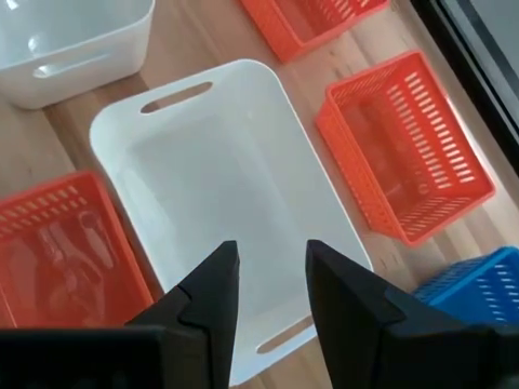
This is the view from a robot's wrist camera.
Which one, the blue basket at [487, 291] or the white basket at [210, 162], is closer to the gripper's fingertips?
the white basket
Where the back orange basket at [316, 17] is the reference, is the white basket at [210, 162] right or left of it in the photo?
left
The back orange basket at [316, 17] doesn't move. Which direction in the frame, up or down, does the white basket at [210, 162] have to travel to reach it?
up
